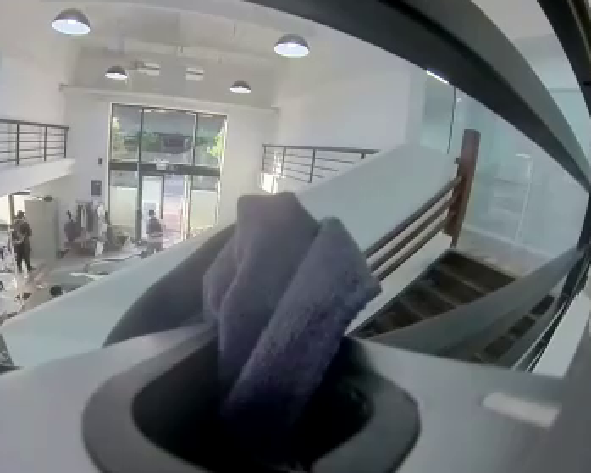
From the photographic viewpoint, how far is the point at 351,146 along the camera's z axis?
3775mm

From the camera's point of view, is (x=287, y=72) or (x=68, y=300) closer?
(x=68, y=300)

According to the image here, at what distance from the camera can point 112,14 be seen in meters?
2.81

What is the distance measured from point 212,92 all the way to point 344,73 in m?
3.40

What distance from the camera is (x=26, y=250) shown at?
404.6 cm

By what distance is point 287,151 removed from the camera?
5.69 metres

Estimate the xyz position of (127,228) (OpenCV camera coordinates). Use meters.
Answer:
(-4.452, -0.150, 5.976)

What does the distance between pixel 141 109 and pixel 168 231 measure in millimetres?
3358

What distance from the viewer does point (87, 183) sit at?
16.161 ft

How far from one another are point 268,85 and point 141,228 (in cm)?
511.7

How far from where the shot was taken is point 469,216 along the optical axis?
3.77m

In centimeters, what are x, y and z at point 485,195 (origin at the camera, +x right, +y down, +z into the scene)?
(294.6, -55.4, 361.3)

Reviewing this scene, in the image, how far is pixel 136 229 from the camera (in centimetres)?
610.0

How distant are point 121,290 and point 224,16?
14.407 ft

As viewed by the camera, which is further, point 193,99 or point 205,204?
point 205,204

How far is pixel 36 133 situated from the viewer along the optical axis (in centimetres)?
316.8

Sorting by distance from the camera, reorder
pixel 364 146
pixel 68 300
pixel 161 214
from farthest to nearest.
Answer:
pixel 161 214 → pixel 364 146 → pixel 68 300

